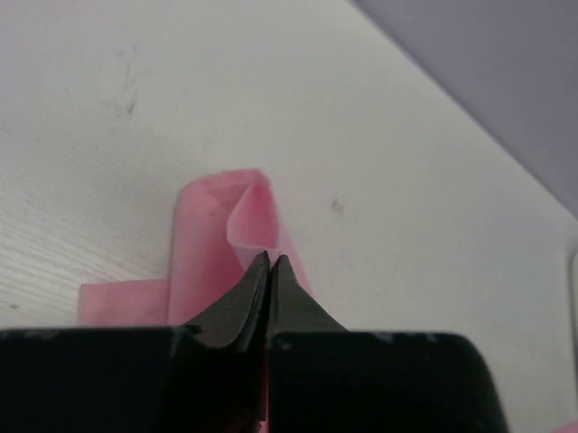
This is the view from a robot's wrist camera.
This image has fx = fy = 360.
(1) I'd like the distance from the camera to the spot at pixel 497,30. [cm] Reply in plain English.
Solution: The spot at pixel 497,30 appears at a camera distance of 39.8 centimetres.
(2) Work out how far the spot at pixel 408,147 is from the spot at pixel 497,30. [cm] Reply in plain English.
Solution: The vector from the spot at pixel 408,147 to the spot at pixel 497,30 has a length of 16.2 centimetres.
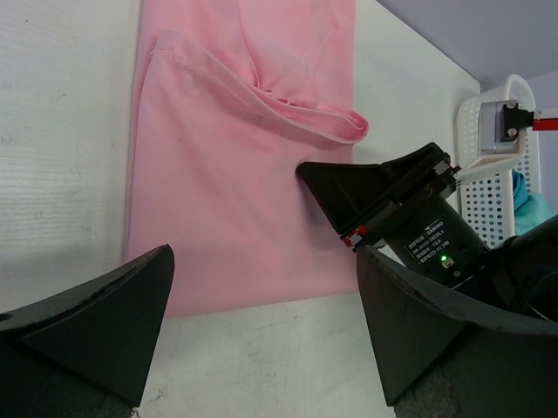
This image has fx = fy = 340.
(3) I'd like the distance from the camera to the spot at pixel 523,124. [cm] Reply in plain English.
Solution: The spot at pixel 523,124 appears at a camera distance of 23.5 centimetres.
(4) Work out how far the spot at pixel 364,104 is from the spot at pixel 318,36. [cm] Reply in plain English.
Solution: The vector from the spot at pixel 364,104 to the spot at pixel 318,36 has a length of 9.9 centimetres.
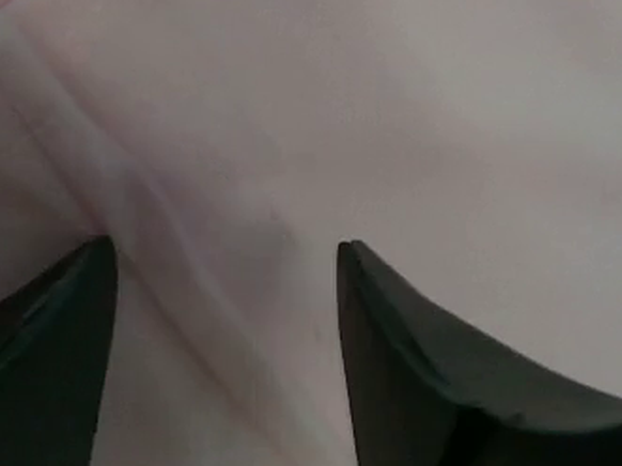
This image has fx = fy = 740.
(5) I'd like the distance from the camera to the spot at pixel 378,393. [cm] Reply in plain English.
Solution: The spot at pixel 378,393 appears at a camera distance of 10.0 centimetres.
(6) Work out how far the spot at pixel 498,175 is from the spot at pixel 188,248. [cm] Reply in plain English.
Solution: The vector from the spot at pixel 498,175 to the spot at pixel 188,248 has a length of 9.0 centimetres.
